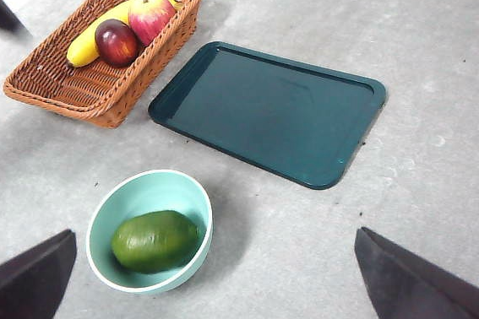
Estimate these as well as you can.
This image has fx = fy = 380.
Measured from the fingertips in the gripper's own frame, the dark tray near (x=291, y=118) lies 9.0 centimeters to the right, 5.7 centimeters down and 32.9 centimeters forward.
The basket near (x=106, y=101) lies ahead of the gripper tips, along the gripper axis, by 34.7 centimeters.
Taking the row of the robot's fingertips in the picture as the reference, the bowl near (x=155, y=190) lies above it.
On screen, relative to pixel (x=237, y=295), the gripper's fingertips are higher.
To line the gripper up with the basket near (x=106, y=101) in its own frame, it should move 13.2 centimeters to the left and 4.1 centimeters down.
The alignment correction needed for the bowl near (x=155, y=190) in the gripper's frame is 6.4 centimeters to the left and 11.2 centimeters down.
